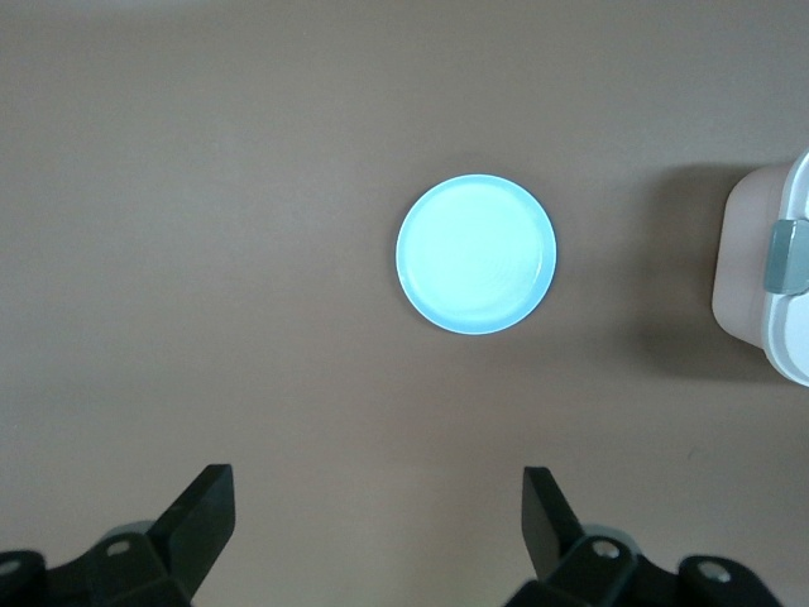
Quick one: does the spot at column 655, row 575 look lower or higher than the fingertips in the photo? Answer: Lower.
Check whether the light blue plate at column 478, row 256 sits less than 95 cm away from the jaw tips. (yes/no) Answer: Yes.
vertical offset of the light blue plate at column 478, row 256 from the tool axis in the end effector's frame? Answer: Up 8.8 cm.
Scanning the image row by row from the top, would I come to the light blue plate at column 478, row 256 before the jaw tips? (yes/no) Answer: Yes.
